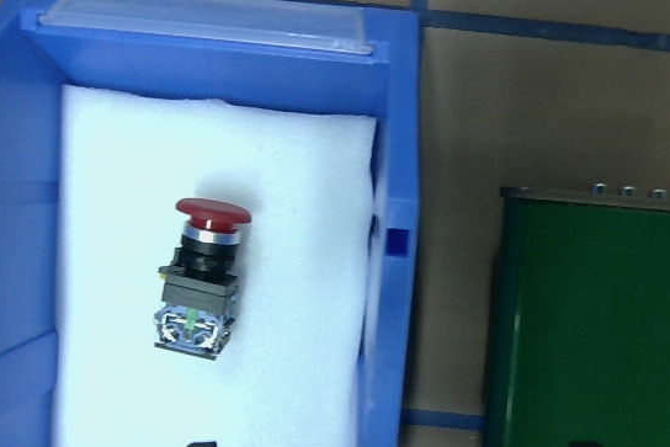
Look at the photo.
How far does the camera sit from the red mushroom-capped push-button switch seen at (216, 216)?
29.5 cm
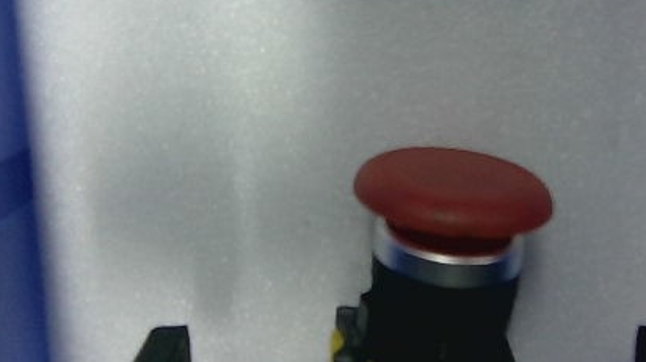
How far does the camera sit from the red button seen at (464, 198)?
16.0 cm
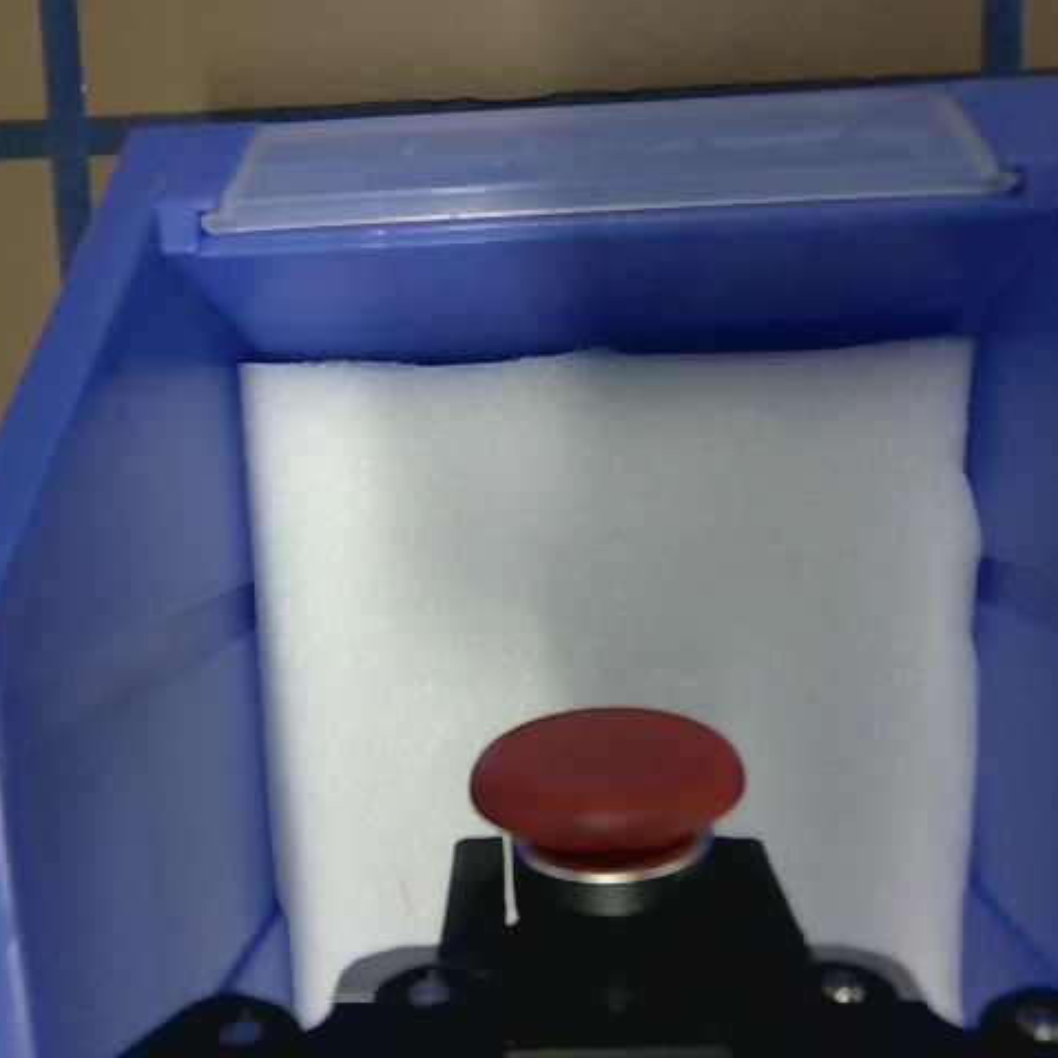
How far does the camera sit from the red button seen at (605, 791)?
14.2 cm
